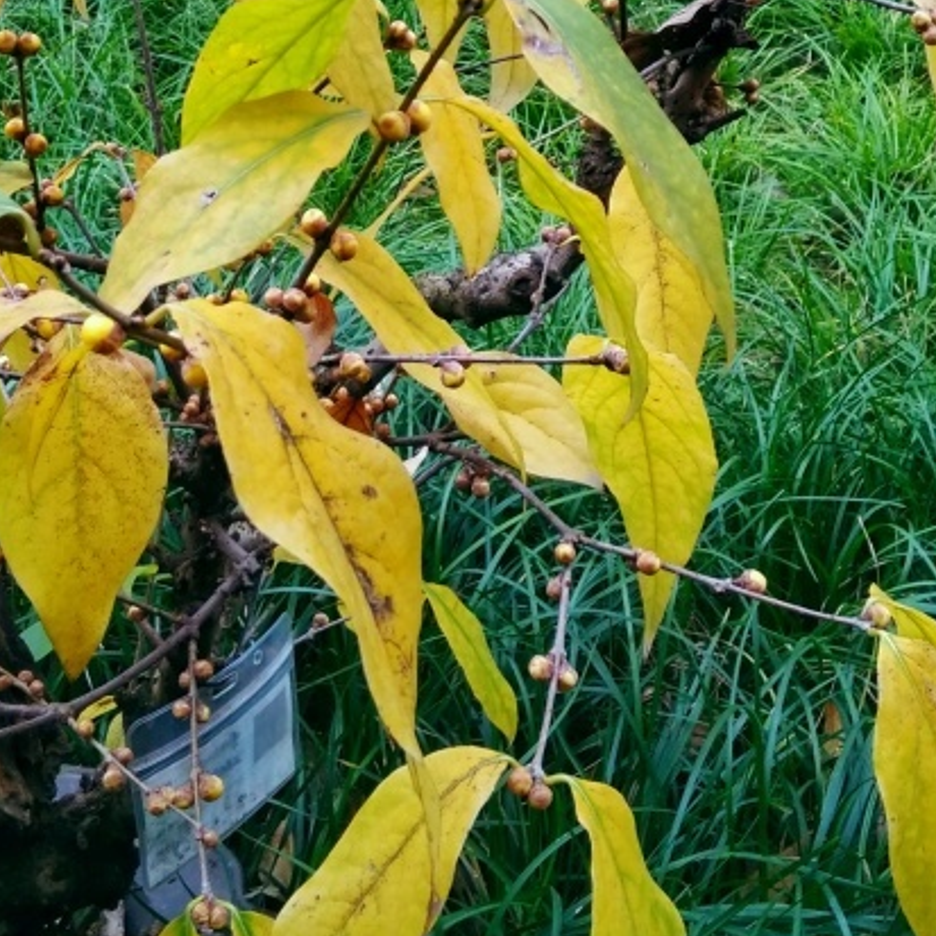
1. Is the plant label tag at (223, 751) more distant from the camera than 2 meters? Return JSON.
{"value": false}
